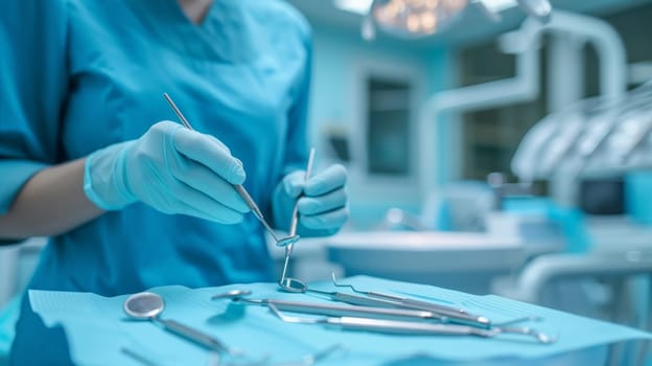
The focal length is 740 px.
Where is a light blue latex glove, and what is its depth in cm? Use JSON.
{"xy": [167, 174], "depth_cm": 63.8}
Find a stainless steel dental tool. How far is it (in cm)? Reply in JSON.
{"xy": [410, 325], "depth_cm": 49.0}
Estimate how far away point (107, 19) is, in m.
0.762
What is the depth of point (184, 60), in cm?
80.0
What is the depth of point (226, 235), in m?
0.805
